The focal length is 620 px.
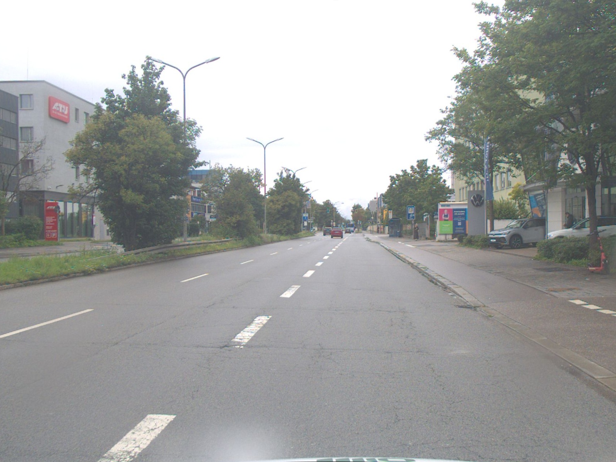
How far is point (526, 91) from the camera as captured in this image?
2248cm

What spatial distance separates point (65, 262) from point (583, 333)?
47.7 feet

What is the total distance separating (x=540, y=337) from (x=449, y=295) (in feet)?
20.1

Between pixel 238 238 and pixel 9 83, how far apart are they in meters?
32.8

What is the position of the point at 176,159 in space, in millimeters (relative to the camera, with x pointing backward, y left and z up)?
(-27135, 5672, 2952)

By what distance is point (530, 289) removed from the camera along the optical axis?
49.3 ft

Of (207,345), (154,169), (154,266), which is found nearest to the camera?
(207,345)

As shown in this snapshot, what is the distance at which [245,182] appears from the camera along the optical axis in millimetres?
46436

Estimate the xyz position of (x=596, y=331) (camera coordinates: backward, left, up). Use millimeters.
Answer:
(-9201, -4350, -1440)

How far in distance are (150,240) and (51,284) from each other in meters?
12.2

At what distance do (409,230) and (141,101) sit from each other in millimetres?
52315

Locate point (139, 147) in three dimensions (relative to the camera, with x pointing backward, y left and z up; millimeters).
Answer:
(-23584, 6302, 2989)

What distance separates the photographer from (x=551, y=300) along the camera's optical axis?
1305 centimetres

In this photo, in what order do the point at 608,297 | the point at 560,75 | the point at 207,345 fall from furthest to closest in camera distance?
the point at 560,75, the point at 608,297, the point at 207,345

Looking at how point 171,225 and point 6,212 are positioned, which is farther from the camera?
point 6,212

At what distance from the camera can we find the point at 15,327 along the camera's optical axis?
367 inches

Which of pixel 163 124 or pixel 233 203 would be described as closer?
pixel 163 124

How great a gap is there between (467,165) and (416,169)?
35.2m

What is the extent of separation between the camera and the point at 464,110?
38.3 m

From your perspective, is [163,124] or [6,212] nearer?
[163,124]

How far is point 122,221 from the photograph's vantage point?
25.7 meters

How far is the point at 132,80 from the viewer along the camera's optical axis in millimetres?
27542

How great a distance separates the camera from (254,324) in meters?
9.98
